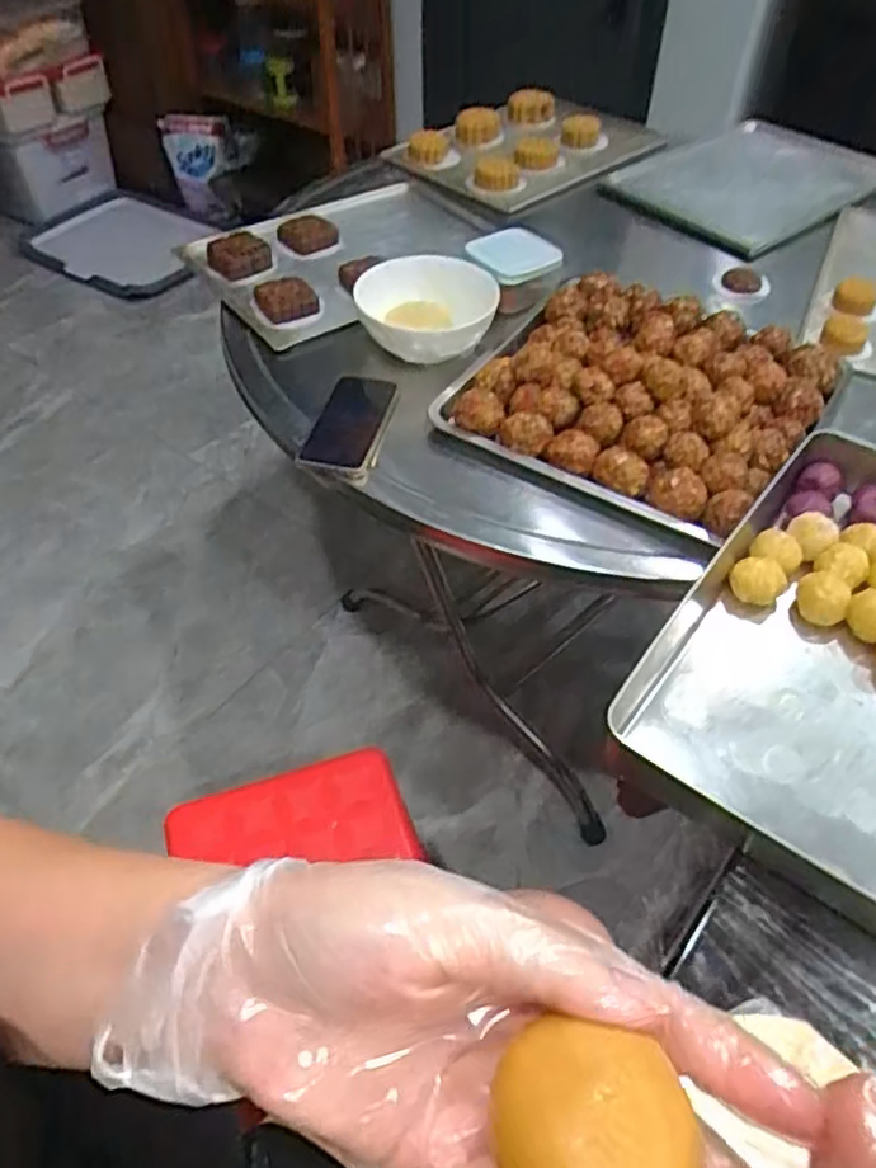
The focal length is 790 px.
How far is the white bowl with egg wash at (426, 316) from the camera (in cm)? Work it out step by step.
Opposite edges: (352, 299), (500, 299)
Real span ≈ 18.5 cm
Span in the image = 500 − 352 = 148 px
Distance = focal length × real span ÷ span in the image = 790 × 18.5 ÷ 148 = 98.8 cm
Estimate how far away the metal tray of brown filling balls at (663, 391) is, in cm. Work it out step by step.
Opposite edges: (487, 359), (764, 489)
Real span ≈ 35.2 cm
Span in the image = √((764 − 487)² + (489 − 359)²) = 306 px
Distance = focal length × real span ÷ span in the image = 790 × 35.2 ÷ 306 = 90.9 cm
